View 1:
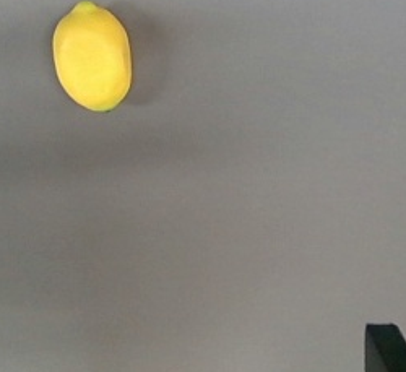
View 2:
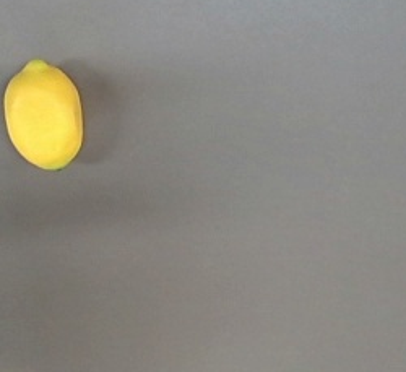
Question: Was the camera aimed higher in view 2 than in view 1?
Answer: yes

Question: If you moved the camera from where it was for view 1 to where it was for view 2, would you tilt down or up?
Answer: up

